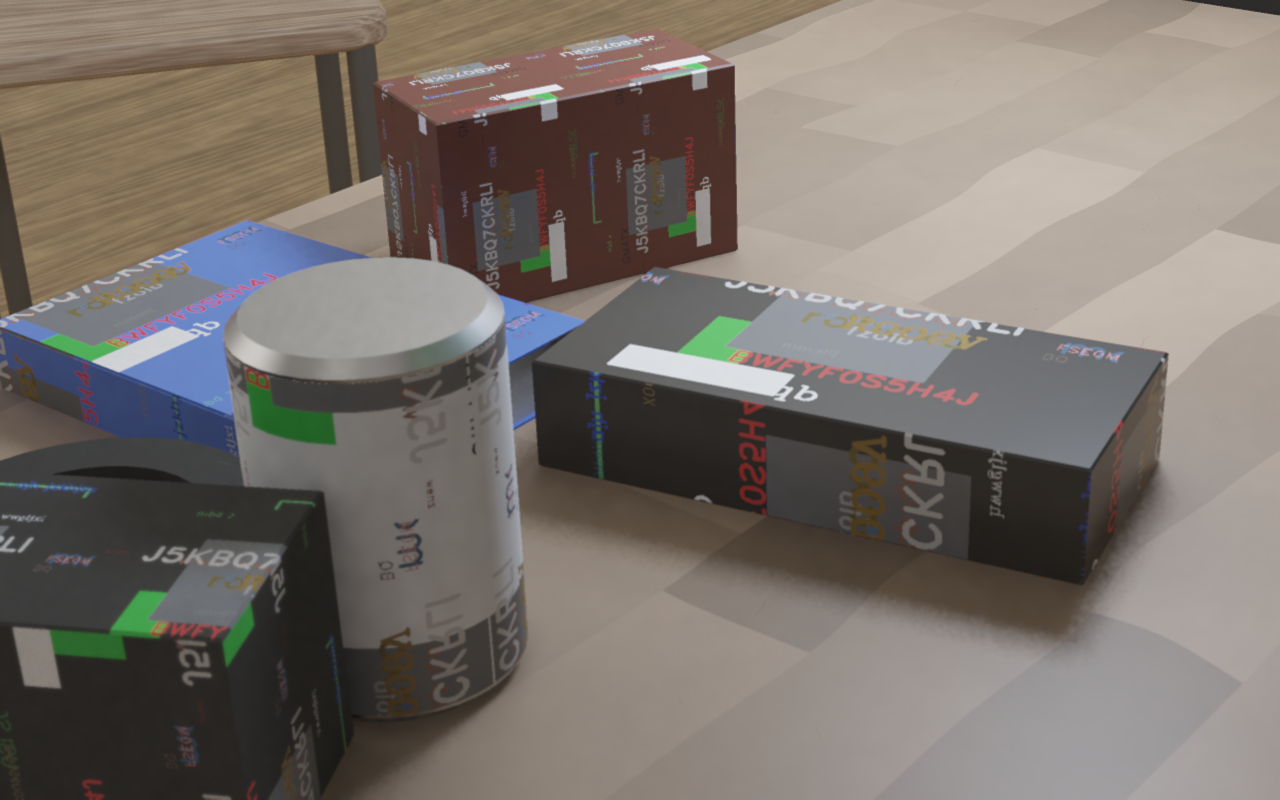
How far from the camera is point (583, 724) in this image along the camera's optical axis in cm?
53.8

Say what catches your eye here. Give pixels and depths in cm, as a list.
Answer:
- can (394,466): 50.4 cm

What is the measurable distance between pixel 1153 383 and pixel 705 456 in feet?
0.472

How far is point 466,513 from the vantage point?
0.521 meters

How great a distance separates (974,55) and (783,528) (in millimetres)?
520

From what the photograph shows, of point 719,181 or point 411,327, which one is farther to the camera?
point 719,181

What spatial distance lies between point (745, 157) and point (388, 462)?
1.551ft

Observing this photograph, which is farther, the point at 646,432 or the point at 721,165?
the point at 721,165

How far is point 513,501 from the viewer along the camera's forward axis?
542 millimetres

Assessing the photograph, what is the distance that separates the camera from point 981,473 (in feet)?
1.939

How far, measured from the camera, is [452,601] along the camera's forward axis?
52.8cm

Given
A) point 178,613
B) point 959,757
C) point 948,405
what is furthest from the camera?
point 948,405

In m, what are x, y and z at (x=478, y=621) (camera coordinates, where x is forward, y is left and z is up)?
(0.536, 0.044, -0.060)

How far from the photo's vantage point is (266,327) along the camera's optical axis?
513 mm

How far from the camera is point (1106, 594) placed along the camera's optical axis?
23.11 inches

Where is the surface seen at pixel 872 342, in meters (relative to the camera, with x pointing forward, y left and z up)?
(0.657, -0.077, 0.019)

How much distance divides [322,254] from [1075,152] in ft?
1.205

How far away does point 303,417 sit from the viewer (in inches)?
19.64
